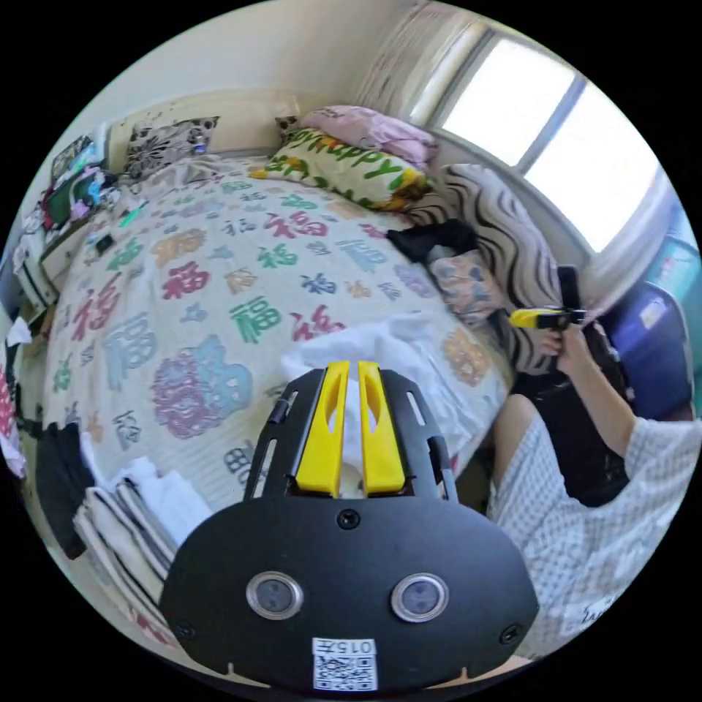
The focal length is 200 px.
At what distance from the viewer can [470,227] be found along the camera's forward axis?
2.319 ft

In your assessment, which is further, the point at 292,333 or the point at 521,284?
the point at 521,284

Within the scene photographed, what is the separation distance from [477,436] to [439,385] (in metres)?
0.18

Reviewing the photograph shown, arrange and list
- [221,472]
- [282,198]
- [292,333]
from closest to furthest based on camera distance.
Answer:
[221,472], [292,333], [282,198]

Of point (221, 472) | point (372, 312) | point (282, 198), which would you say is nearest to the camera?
point (221, 472)

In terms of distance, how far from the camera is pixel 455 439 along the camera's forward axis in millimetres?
440

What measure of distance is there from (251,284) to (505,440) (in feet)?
2.70

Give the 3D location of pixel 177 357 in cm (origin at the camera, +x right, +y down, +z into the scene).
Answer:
(-35.6, -0.1, 31.8)

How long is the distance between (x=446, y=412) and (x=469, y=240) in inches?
28.26

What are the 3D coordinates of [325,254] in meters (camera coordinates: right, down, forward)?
(-0.091, -0.317, 0.577)

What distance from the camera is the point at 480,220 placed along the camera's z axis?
0.65 m

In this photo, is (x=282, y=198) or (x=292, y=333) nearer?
(x=292, y=333)

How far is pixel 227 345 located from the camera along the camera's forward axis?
364 mm

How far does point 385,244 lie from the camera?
0.74m

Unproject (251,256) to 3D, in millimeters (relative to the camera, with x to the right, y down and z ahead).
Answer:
(-292, -286, 489)

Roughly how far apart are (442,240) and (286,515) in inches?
38.10

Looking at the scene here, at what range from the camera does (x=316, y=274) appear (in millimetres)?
518

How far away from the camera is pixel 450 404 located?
0.47 metres

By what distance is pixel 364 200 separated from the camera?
0.86 meters

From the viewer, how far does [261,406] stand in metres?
0.34

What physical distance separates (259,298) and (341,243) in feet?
1.22

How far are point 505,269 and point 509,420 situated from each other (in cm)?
53.6

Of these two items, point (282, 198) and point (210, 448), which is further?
point (282, 198)
